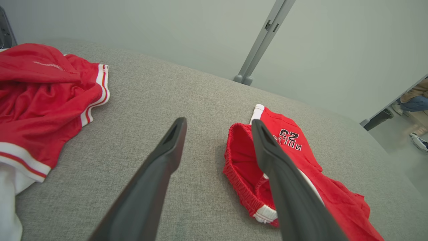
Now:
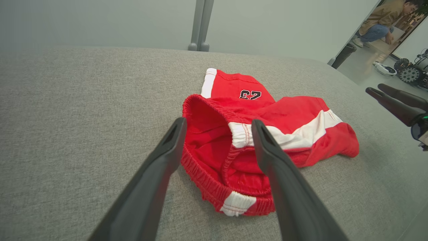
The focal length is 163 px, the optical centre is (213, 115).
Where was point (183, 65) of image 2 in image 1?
[238, 96]
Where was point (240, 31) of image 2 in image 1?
[283, 75]
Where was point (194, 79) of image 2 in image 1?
[245, 110]
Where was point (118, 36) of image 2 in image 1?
[182, 55]
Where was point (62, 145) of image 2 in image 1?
[154, 132]
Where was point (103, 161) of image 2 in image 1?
hidden
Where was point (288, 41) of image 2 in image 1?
[326, 93]
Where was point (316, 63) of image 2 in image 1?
[350, 121]
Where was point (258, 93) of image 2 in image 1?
[295, 135]
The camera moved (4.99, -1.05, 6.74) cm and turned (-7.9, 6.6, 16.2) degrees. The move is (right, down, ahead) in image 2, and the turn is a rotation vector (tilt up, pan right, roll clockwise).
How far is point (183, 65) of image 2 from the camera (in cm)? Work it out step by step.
Match in image 1: (238, 96)
Lens distortion: small
Corrected for the turn = (238, 96) rotated by (7.9, -6.6, -16.2) degrees = (210, 69)
Shift in x = 210 - 183 = 27 px
Pixels from centre = 210 - 213 = -3 px
Depth = (focal length * move right - pixels from centre * move ahead) / shift = (163 * 4.99 - (-3) * 6.74) / 27 = (813.37 - (-20.22)) / 27 = 833.59 / 27 = 30.9 cm
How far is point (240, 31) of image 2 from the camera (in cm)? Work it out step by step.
Match in image 1: (283, 75)
Lens distortion: small
Corrected for the turn = (283, 75) rotated by (7.9, -6.6, -16.2) degrees = (248, 37)
Shift in x = 248 - 240 = 8 px, too small to triangulate
Estimated depth ≈ 70.6 cm
